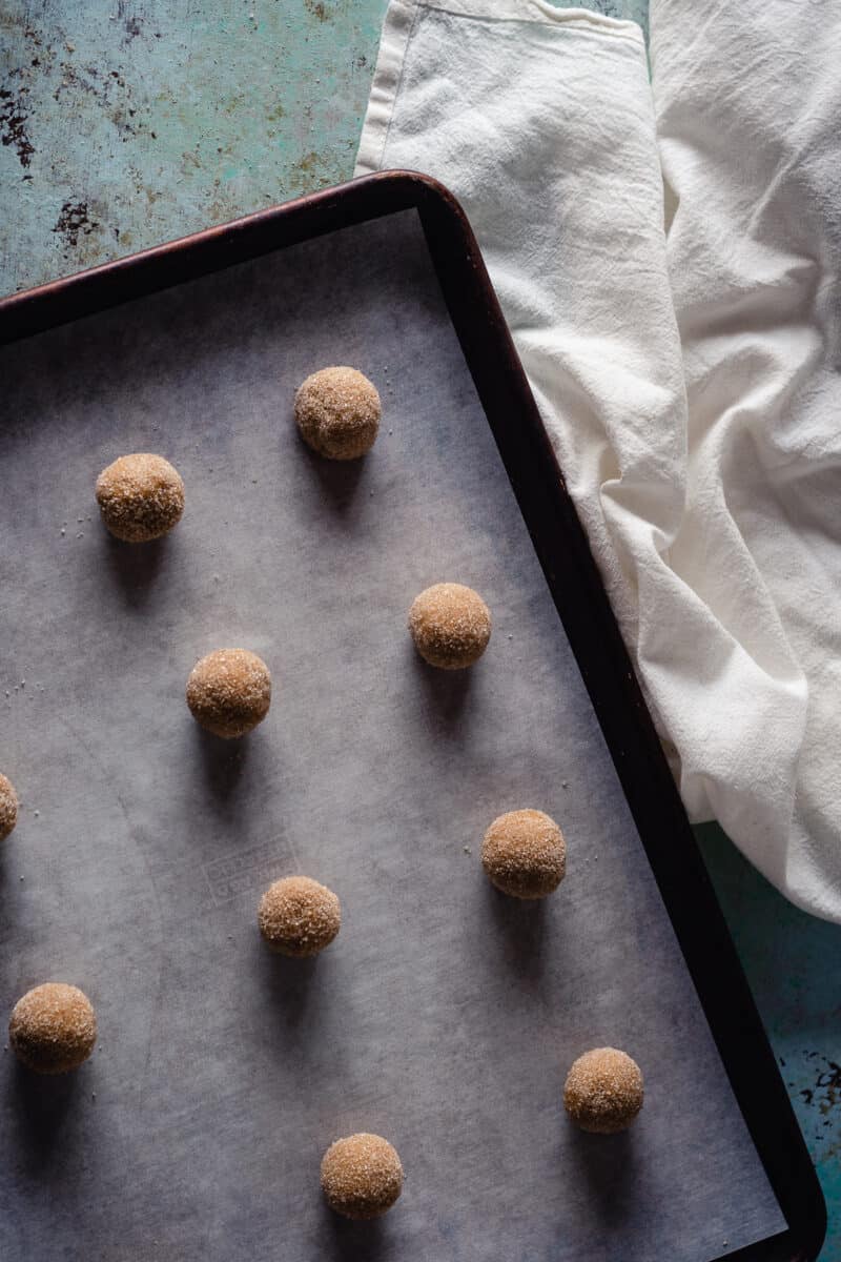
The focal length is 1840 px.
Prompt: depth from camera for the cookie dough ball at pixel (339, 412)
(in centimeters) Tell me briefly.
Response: Depth: 69.2 cm.

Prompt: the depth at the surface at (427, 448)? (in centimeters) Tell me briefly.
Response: Roughly 72.3 cm from the viewpoint.

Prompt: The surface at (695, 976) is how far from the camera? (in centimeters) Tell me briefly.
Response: Estimated at 72.3 cm.

